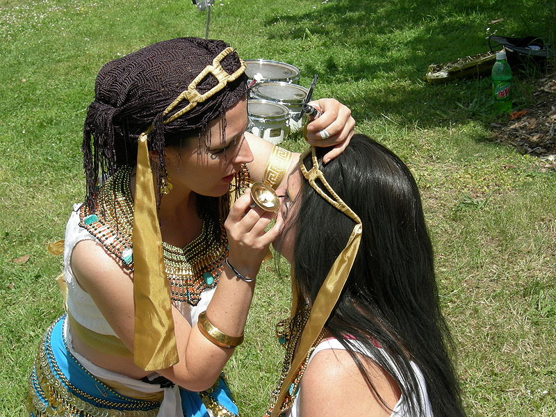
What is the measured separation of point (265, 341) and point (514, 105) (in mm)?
3996

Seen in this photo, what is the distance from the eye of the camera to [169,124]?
1819 millimetres

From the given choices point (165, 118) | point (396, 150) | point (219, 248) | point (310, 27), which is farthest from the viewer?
point (310, 27)

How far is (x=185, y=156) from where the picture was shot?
6.26 feet

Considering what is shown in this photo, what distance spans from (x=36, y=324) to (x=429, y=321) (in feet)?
9.40

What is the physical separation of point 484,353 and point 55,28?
10.3 metres

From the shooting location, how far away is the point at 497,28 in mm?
7938

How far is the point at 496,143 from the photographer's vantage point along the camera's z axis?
559 cm

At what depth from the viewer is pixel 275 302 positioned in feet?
13.1

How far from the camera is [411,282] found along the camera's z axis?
6.12ft

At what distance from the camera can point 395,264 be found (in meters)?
1.83

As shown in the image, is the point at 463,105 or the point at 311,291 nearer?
the point at 311,291

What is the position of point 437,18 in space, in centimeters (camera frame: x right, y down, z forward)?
(238, -283, 897)

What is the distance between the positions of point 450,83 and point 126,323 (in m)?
5.73

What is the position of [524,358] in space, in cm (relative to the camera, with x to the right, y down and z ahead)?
(138, 84, 338)

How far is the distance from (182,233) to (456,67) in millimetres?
5365

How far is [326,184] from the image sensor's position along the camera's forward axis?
5.92ft

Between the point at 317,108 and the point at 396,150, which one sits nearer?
the point at 317,108

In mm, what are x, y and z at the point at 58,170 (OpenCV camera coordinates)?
(-2121, -365, 5809)

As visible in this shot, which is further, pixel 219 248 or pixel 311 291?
pixel 219 248

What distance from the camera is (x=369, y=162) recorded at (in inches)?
71.0

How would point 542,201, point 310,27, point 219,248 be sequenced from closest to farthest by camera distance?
point 219,248, point 542,201, point 310,27

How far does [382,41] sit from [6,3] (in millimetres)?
9451
